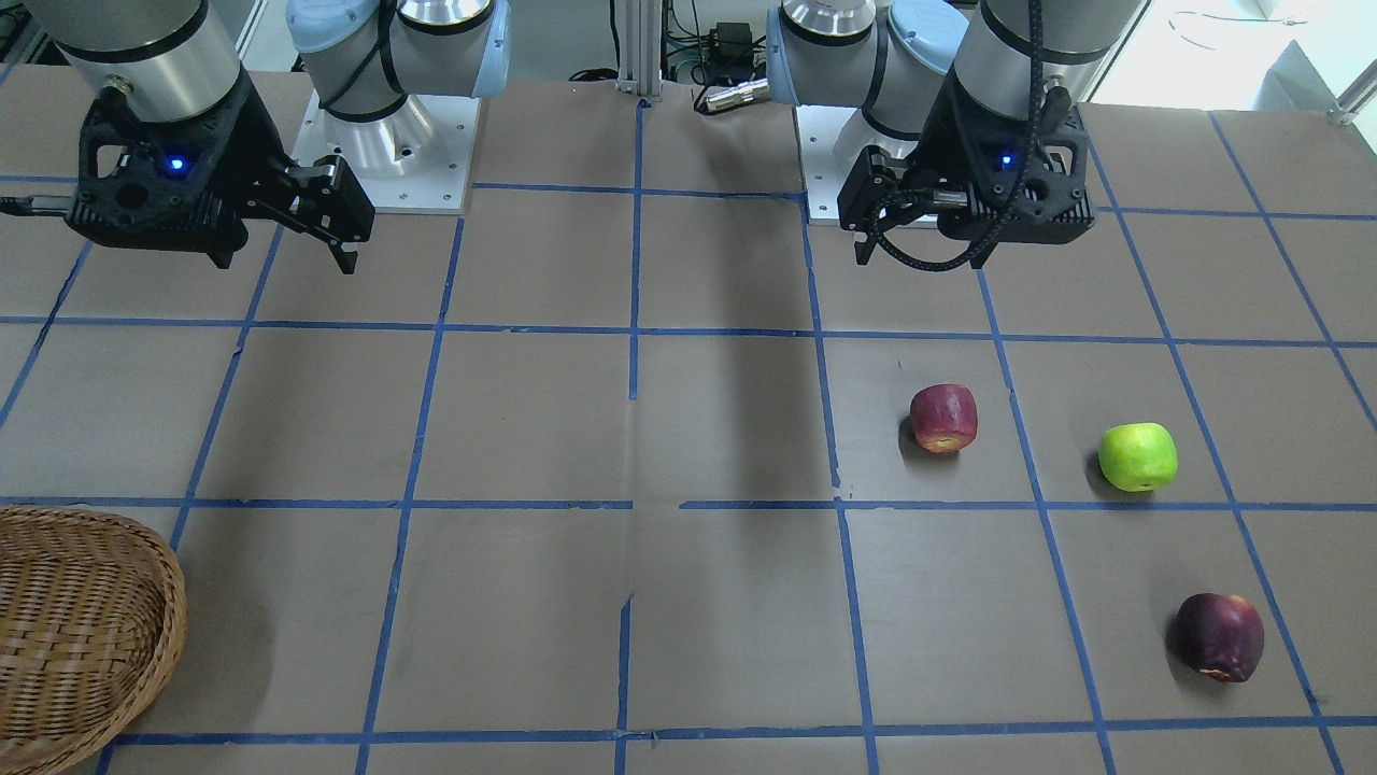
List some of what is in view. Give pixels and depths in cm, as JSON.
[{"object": "green apple", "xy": [1133, 456], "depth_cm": 84.0}, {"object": "silver cylindrical connector", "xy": [748, 92], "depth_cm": 117.2}, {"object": "woven wicker basket", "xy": [94, 607], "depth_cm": 75.2}, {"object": "aluminium frame post", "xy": [638, 65], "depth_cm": 114.9}, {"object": "black power adapter", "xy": [729, 60], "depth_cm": 222.4}, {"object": "dark red apple", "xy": [1221, 636], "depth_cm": 74.6}]
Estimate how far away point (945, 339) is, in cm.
99.0
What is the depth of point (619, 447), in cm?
88.8
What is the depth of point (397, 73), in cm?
92.9
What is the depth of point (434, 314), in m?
0.971
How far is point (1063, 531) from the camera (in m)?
0.862
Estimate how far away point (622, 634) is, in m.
0.782
